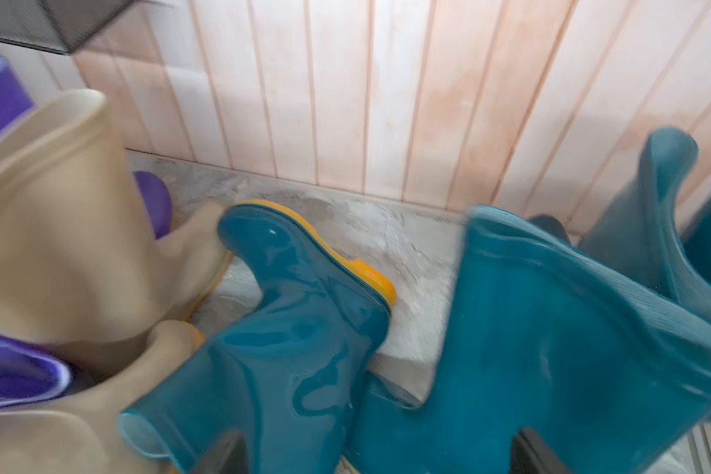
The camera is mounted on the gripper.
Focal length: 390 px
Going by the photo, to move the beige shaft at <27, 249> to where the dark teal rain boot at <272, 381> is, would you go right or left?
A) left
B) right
B) right

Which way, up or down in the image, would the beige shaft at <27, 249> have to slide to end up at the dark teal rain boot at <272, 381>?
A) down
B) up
A) down

